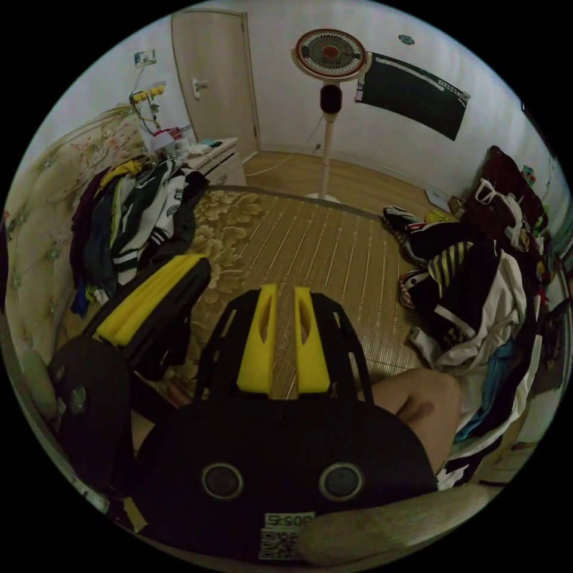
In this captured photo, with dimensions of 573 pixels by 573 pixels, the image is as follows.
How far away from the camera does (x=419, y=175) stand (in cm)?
171.7

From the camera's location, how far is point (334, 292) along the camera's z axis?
51.2 centimetres

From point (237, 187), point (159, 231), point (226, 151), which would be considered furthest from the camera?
point (226, 151)

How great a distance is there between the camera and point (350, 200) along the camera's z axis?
5.221 ft

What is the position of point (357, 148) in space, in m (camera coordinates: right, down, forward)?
(1.031, -2.067, 1.828)

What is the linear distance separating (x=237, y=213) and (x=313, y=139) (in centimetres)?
235.6

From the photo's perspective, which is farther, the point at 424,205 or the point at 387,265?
the point at 424,205

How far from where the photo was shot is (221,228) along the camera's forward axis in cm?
65.2

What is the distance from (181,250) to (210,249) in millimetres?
127

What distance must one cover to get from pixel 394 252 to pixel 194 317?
0.767 meters

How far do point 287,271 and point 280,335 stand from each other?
211mm

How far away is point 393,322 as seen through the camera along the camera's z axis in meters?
0.462

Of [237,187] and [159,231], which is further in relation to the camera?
[237,187]

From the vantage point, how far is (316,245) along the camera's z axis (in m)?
0.591

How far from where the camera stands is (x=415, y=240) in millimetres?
522

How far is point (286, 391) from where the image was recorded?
39.4 cm

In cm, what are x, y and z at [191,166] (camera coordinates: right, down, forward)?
(-66.1, -83.4, 84.9)

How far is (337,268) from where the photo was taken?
54.7 centimetres

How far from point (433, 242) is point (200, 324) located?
2.872ft

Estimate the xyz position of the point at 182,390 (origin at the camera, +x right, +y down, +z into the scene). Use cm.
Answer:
(-32.3, 30.8, 39.2)

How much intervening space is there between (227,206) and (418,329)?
3.025 feet

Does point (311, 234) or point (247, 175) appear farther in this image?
point (247, 175)

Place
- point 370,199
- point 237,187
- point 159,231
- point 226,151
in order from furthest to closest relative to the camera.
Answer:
point 370,199, point 226,151, point 237,187, point 159,231
